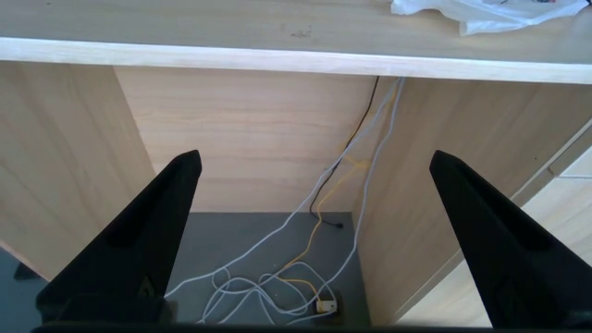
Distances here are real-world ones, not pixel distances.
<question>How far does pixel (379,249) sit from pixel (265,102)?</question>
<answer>Approximately 57.3 centimetres.</answer>
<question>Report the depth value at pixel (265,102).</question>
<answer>Approximately 86.2 centimetres.</answer>
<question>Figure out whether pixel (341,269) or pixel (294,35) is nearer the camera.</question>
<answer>Pixel (294,35).</answer>
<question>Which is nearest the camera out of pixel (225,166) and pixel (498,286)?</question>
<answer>Pixel (498,286).</answer>
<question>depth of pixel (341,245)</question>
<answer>Approximately 117.0 centimetres.</answer>
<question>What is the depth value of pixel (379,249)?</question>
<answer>Approximately 95.9 centimetres.</answer>
